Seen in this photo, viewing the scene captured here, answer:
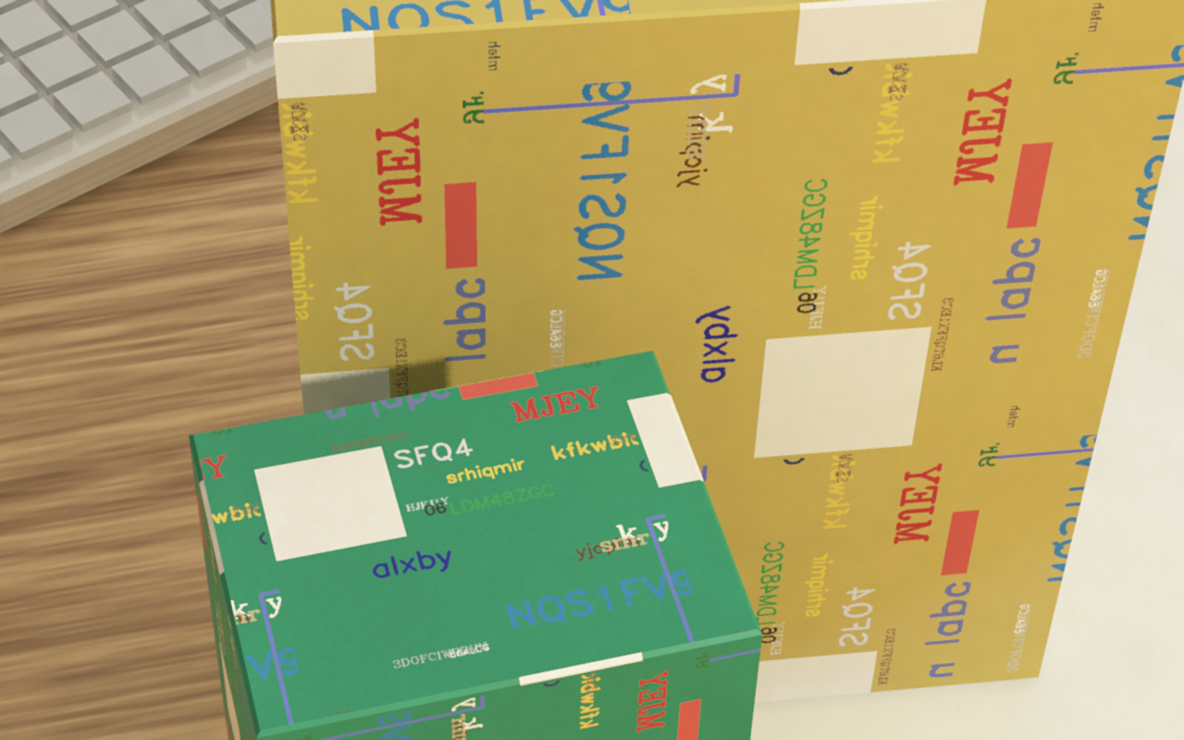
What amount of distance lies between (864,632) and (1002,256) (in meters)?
0.123

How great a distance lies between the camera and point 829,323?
0.559m

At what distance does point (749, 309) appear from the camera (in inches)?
21.77

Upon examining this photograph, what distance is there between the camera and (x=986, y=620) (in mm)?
642

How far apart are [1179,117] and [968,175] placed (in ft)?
0.939

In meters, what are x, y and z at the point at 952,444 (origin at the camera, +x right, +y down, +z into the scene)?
(0.078, 0.016, 0.593)

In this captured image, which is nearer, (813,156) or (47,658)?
(813,156)

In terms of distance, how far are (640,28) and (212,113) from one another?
308mm

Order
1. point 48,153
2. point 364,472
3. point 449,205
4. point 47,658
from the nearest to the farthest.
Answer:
point 364,472 < point 449,205 < point 47,658 < point 48,153

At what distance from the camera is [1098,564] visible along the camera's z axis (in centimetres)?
68.7

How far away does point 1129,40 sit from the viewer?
1.678 ft

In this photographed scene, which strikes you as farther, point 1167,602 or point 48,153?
point 48,153

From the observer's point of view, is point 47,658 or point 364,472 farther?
point 47,658

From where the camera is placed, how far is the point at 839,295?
1.815 feet

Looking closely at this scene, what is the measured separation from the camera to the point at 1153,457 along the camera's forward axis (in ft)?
2.333

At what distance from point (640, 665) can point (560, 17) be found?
0.118 m

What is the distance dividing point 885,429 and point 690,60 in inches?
4.64

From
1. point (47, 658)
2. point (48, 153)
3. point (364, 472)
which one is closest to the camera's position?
point (364, 472)

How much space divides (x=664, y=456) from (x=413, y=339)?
0.082 metres

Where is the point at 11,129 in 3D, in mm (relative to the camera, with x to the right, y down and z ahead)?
(-160, -67, 761)

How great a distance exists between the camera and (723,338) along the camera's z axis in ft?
1.832

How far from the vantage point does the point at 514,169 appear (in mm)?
516

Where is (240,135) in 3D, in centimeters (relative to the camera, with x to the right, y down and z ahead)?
(-10.1, -6.7, 78.7)
